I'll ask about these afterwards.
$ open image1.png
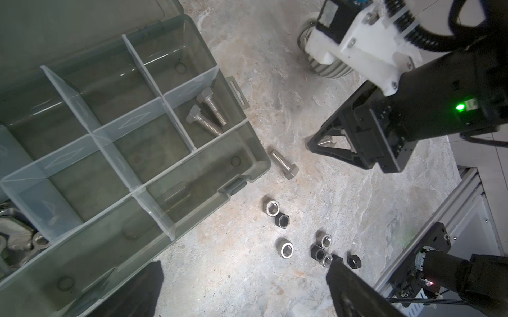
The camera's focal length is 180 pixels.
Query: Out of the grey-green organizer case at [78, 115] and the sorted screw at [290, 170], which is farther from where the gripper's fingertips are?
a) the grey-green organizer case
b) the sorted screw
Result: b)
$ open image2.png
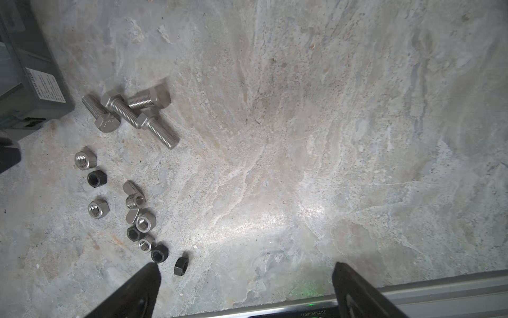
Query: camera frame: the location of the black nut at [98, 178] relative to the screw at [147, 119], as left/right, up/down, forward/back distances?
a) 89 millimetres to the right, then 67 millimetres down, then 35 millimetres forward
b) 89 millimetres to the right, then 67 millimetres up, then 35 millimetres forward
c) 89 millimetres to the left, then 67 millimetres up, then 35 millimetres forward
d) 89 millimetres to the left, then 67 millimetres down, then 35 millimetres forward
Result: d)
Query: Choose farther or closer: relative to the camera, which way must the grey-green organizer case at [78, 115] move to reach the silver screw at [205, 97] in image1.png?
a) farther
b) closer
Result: a)
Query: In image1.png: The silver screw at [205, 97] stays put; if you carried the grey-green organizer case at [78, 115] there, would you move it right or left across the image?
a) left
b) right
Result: b)
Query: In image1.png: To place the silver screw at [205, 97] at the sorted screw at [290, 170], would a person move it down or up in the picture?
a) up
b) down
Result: b)
